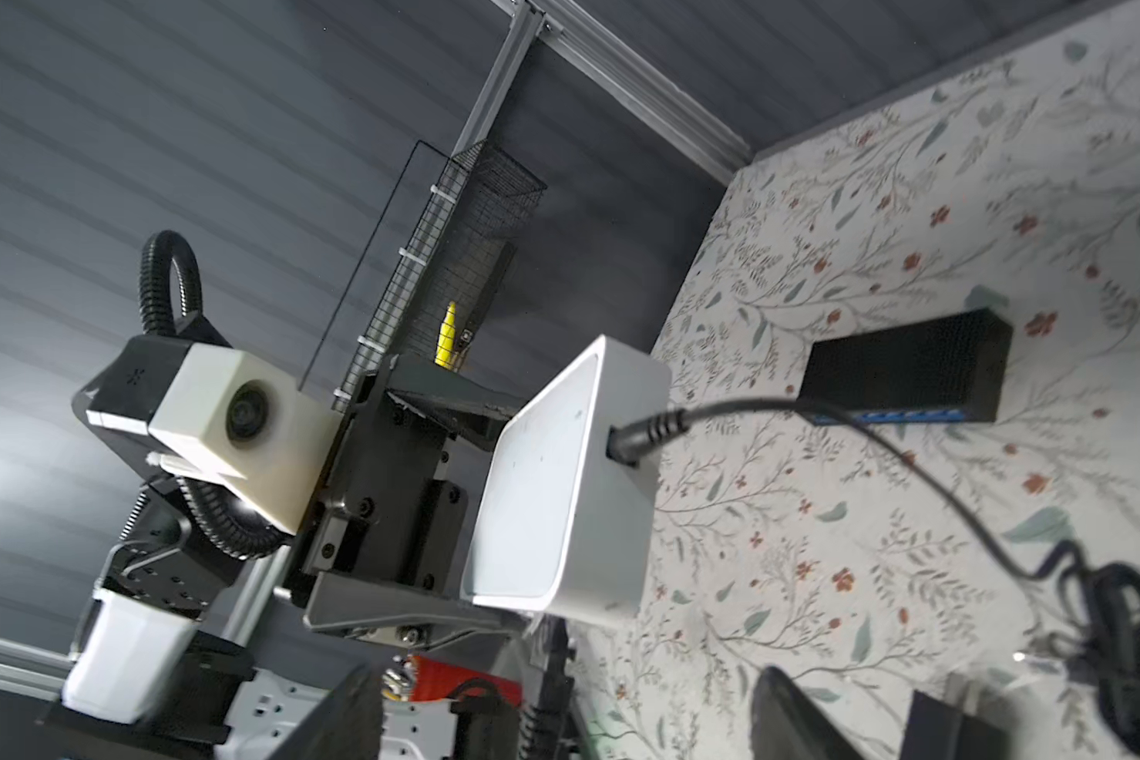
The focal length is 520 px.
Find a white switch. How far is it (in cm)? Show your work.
Position in the image: (565, 492)
Edges: (547, 613), (597, 337)
Size in pixels = sqrt((597 - 547)^2 + (613 - 337)^2) = 280 px
True size ≈ 6.9 cm
Distance = focal length * true size / size in pixels = 520 * 6.9 / 280 = 12.8 cm
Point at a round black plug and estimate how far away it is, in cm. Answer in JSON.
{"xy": [641, 435], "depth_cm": 12.6}
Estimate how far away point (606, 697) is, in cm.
55.7
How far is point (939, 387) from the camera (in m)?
0.34
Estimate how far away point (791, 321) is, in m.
0.54
